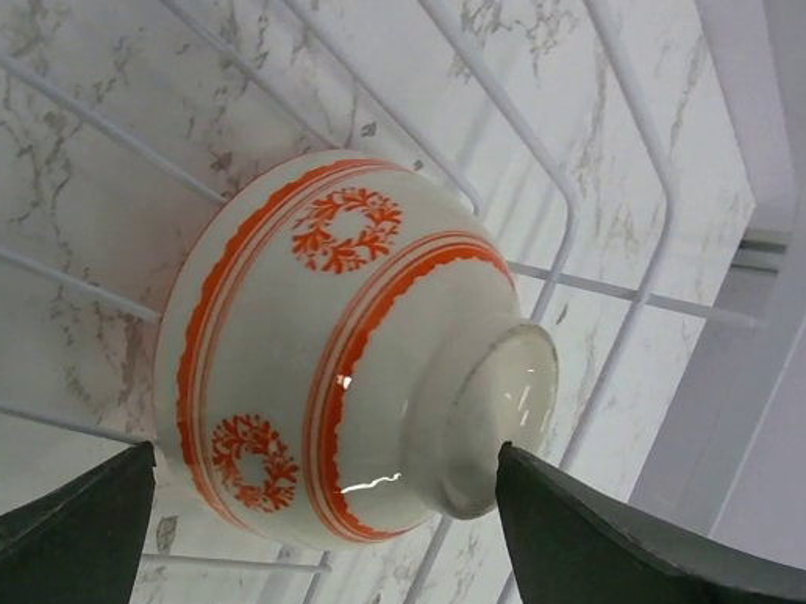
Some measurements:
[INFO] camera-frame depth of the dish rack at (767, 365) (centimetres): 16.3
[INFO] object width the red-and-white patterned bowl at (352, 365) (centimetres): 8.8
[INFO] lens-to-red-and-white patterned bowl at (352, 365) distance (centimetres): 12.5
